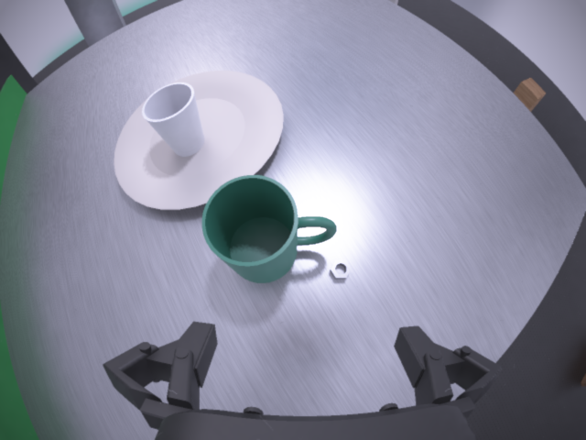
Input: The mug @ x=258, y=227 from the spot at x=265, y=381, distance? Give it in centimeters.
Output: 17.0 centimeters
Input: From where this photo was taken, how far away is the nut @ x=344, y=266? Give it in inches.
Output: 10.8 inches
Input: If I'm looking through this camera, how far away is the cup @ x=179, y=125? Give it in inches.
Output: 10.6 inches
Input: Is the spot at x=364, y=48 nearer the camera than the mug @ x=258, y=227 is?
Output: no
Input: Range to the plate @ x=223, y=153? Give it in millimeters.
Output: 333 millimeters
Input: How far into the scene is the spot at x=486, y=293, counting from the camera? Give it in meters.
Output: 0.262 meters
